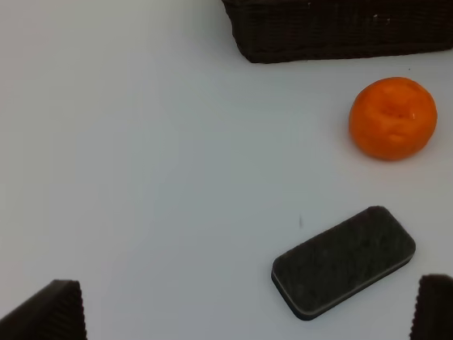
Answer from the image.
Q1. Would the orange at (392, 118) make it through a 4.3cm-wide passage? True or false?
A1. False

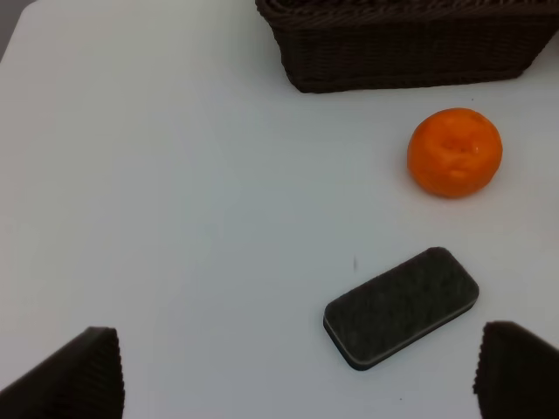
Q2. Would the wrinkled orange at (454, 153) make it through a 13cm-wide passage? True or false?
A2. True

